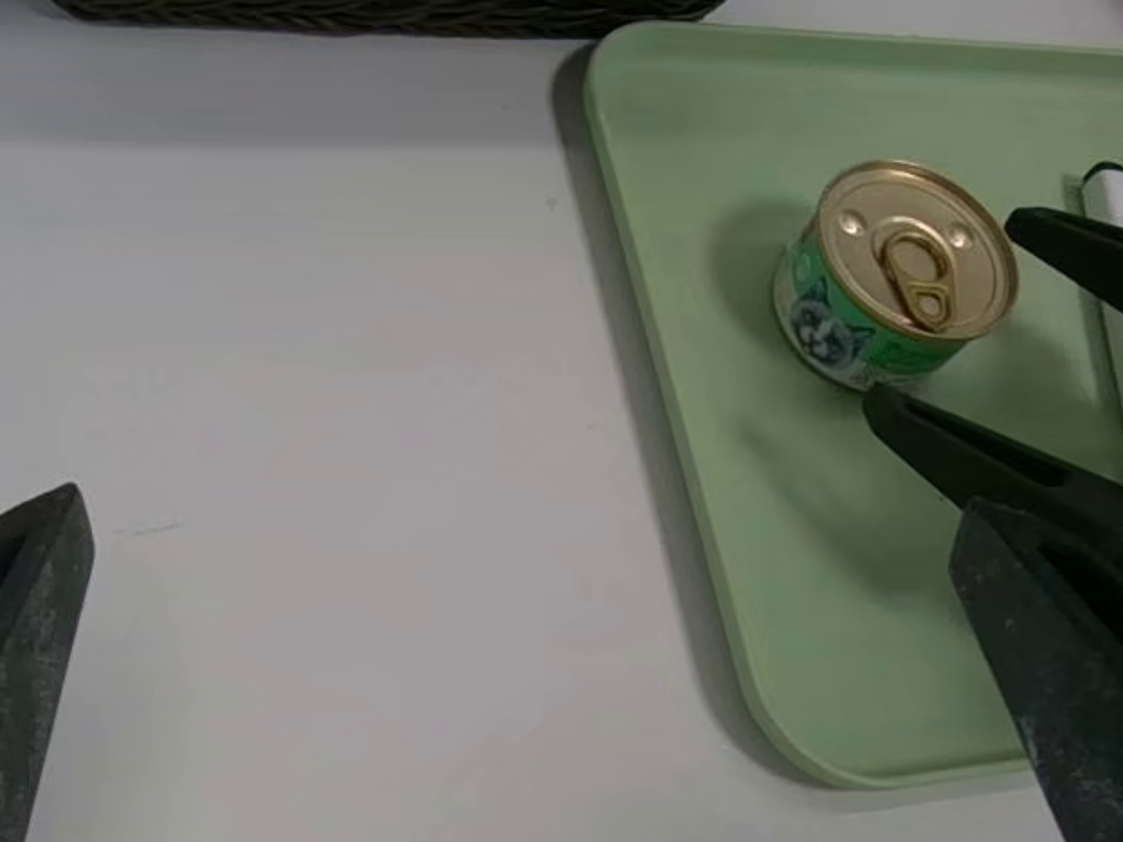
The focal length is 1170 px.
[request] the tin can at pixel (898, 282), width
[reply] 7.4 centimeters
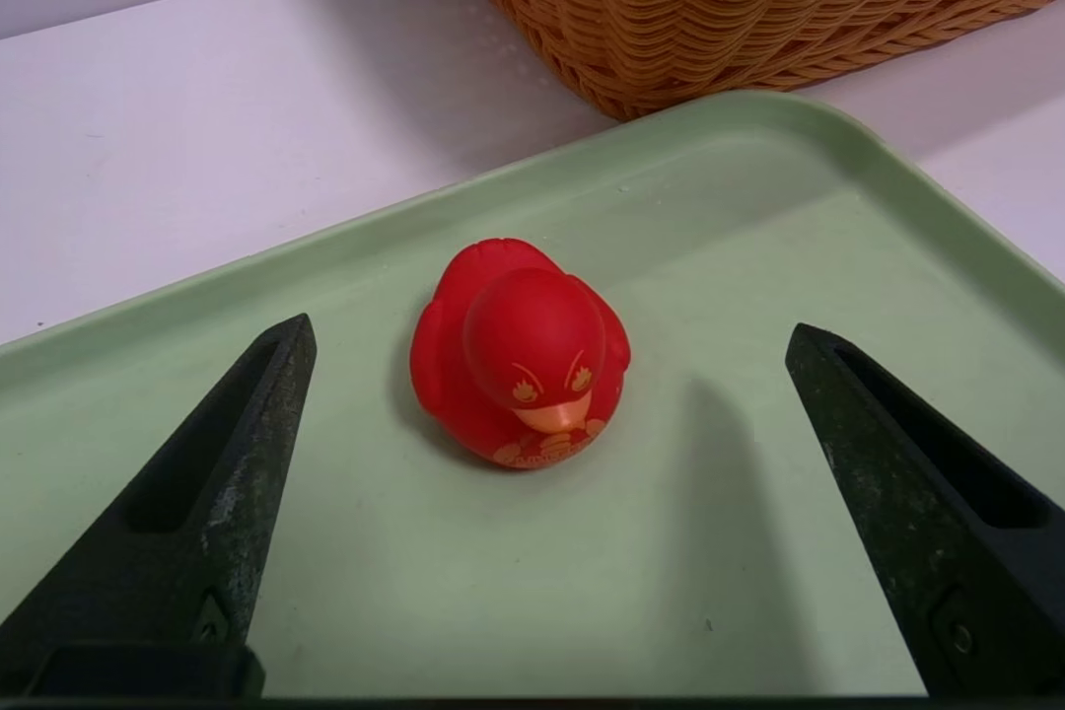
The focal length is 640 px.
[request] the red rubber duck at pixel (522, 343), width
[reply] 4.6 centimeters
